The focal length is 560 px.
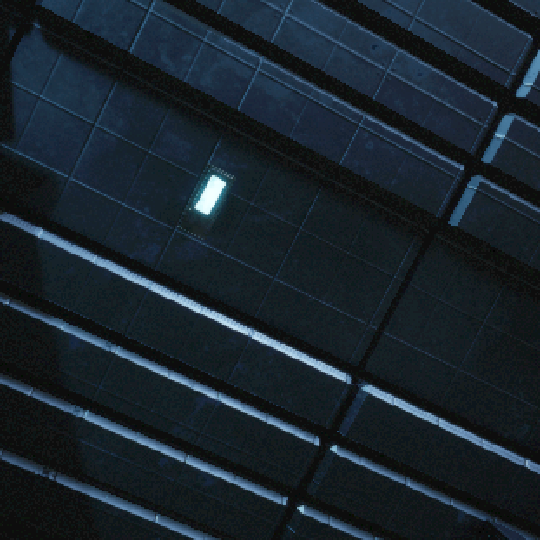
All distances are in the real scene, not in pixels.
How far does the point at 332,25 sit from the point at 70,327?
503 centimetres

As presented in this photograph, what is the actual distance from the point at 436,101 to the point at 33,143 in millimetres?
5182

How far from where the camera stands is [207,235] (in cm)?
726

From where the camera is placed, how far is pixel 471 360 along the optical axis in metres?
8.64

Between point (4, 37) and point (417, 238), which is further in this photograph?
point (417, 238)

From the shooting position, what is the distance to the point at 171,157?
22.9 feet

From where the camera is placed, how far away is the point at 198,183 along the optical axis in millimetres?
7116

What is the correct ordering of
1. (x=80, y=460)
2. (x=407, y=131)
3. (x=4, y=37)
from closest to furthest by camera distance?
(x=4, y=37)
(x=80, y=460)
(x=407, y=131)

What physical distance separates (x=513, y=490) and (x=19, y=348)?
7.18m

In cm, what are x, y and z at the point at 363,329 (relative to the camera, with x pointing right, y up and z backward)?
(121, -80, -811)

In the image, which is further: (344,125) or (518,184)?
(518,184)

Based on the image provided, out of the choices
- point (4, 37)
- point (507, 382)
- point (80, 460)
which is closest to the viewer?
point (4, 37)

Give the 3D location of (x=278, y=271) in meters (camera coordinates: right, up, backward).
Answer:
(0.06, -0.01, -7.63)

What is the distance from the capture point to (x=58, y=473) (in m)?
7.05

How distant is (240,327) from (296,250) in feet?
4.15

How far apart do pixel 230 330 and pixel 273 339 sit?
65 centimetres

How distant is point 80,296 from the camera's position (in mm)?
6703

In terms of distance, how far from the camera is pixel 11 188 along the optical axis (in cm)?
645

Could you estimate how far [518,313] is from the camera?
8.73m

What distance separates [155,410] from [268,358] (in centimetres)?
164

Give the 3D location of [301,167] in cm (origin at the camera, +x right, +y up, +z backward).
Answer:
(36, 136, -749)

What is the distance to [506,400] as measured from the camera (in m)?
8.90

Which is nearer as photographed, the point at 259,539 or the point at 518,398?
the point at 259,539
